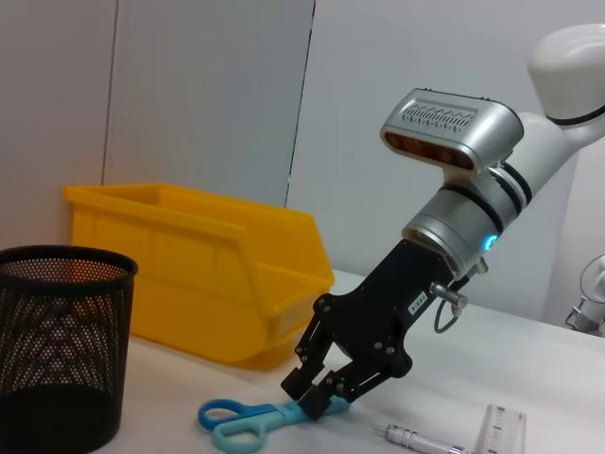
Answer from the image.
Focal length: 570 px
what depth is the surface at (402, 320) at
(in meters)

Approximately 0.383 m.

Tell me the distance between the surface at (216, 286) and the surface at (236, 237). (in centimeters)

It comes to 4.7 cm.

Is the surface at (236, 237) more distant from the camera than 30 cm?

yes

